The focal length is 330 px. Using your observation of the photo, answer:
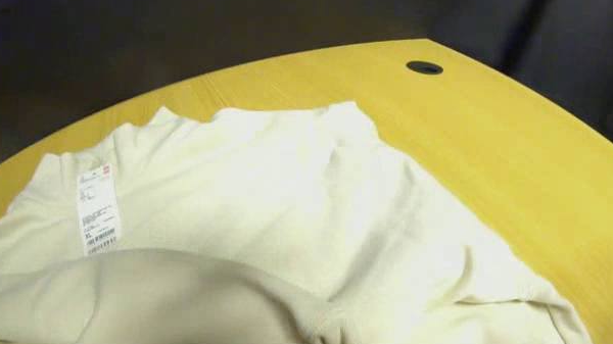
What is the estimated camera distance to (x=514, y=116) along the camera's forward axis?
12.83 inches

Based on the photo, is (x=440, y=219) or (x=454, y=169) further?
(x=454, y=169)

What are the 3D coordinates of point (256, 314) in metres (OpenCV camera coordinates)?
(-0.027, 0.080, 0.149)

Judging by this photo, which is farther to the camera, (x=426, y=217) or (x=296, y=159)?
(x=296, y=159)

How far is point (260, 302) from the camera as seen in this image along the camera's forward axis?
0.503 feet

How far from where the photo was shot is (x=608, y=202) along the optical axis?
0.714 feet

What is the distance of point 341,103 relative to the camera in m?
0.32

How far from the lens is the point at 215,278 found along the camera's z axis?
0.17 metres

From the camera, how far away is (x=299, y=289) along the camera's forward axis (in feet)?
0.52

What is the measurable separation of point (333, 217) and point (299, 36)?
345 mm

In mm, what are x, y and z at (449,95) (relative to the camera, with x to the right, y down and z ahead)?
(164, -110, 355)

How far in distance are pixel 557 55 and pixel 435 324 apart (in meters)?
0.61

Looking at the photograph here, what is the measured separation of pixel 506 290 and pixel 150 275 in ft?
0.69

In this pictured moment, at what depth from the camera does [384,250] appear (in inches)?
6.92

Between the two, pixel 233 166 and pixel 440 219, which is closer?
pixel 440 219

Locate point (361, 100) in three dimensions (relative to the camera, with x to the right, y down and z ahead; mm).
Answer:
(55, -88, 338)

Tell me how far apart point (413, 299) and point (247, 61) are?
1.340 ft

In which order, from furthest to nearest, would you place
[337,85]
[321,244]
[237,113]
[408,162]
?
[337,85]
[237,113]
[408,162]
[321,244]

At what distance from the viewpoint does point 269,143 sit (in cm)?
26.8

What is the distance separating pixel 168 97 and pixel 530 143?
16.36 inches

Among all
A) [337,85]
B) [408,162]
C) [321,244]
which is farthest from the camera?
[337,85]

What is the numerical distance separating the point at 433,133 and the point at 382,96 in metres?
0.08

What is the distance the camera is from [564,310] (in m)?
0.13
